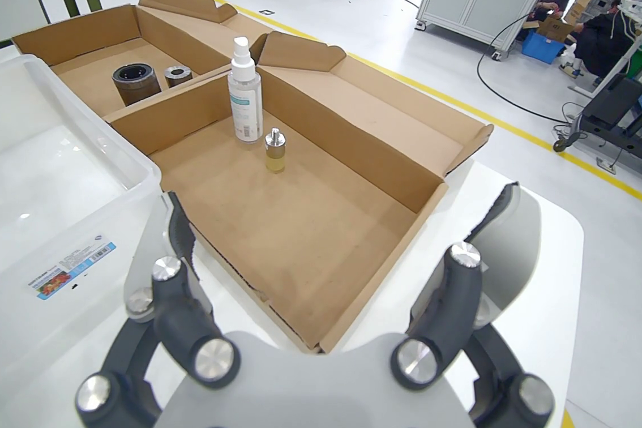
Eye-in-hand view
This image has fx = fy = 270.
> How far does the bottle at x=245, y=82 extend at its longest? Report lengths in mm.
The overall length of the bottle at x=245, y=82 works out to 140mm.
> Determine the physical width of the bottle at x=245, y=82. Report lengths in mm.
The bottle at x=245, y=82 is roughly 40mm across.
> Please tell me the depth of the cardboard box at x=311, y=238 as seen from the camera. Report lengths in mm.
From where the picture was taken, the cardboard box at x=311, y=238 is about 314mm away.
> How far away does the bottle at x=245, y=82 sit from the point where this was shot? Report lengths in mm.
Relative to the camera, the bottle at x=245, y=82 sits at a depth of 328mm.
